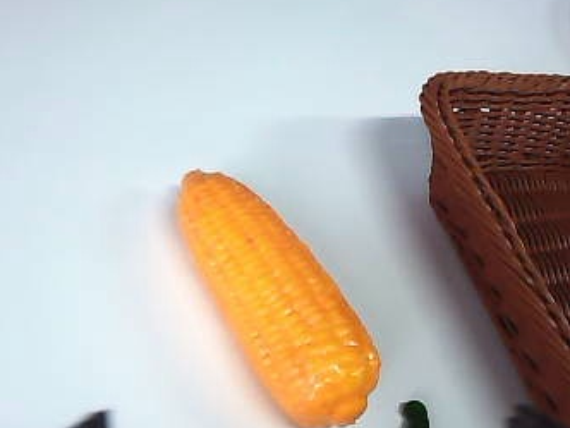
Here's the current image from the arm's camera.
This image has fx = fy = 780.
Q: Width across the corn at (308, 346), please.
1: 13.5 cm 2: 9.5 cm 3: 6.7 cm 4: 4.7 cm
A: 4: 4.7 cm
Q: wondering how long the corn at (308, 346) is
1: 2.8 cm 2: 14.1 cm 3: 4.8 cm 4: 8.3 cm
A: 2: 14.1 cm
